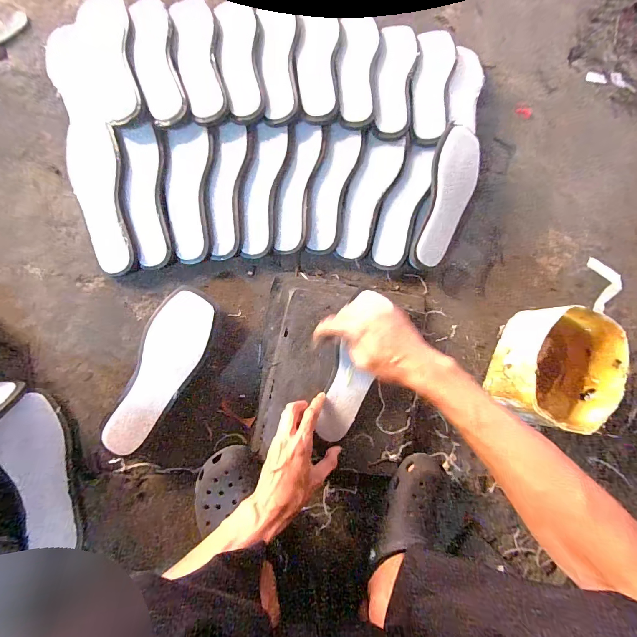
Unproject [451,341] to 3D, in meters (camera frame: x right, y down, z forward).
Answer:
(0.246, 0.043, 0.584)

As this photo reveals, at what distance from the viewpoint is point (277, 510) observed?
391mm

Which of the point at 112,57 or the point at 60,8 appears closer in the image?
the point at 112,57

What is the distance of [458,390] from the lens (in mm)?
351

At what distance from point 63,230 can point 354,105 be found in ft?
1.780

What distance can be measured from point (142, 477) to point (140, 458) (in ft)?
0.096

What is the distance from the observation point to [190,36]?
535mm

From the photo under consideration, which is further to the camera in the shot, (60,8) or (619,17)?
(619,17)

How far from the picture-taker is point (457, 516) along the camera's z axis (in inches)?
20.90

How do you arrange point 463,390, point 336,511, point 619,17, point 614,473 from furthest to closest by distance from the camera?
point 619,17 → point 614,473 → point 336,511 → point 463,390

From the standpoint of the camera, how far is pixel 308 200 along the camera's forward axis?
54.8 cm

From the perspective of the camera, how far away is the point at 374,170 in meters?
0.566

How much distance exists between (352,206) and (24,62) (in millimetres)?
634

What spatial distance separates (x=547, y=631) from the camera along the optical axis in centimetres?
48.8

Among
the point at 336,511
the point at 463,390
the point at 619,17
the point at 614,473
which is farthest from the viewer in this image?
the point at 619,17

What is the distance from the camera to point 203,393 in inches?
20.45

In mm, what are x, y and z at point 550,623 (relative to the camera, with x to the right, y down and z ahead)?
(363, 477, 494)

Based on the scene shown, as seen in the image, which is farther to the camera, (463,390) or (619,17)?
(619,17)

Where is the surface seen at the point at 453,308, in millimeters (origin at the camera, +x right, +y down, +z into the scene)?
(254, -18, 590)

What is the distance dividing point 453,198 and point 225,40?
1.572 feet

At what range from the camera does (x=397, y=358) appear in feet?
1.238

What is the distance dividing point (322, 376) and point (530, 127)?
69.2cm

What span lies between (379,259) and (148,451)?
19.74 inches
